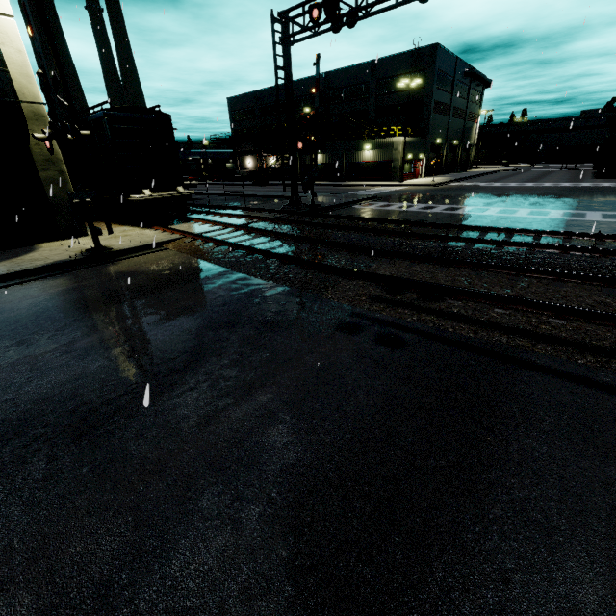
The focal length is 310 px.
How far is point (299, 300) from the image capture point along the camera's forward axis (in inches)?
271

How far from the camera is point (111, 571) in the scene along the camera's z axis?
2363 mm

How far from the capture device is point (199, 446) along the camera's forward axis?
134 inches

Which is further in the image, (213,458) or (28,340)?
(28,340)

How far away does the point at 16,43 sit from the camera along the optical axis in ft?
35.1

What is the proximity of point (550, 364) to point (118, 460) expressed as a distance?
5.68 metres

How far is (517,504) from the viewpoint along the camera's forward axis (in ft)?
8.80

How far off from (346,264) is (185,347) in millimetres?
5183

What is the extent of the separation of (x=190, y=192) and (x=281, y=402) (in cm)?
1479

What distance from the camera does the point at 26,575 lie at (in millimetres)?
2363

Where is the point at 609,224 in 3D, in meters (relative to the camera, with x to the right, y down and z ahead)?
(12.25, -3.38, 12.51)

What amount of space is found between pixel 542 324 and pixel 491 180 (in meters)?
39.8

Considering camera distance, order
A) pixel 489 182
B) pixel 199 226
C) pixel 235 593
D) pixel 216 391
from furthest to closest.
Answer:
pixel 489 182, pixel 199 226, pixel 216 391, pixel 235 593

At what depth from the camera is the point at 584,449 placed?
315 centimetres

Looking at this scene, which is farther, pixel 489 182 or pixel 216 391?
pixel 489 182

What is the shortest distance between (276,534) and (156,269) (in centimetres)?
887

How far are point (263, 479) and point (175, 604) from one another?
3.46 feet

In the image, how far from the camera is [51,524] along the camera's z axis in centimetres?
270

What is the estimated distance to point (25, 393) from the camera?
4.35m

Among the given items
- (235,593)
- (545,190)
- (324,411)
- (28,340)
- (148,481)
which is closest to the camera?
(235,593)

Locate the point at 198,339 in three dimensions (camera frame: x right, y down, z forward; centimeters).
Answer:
(-196, 56, 552)

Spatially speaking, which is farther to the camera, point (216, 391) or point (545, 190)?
point (545, 190)

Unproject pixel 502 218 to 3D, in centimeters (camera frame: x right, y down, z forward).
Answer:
(938, -433, 1482)
